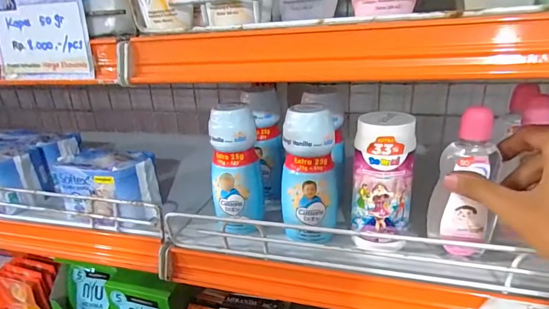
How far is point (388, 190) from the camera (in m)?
0.330
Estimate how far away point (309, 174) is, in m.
0.343
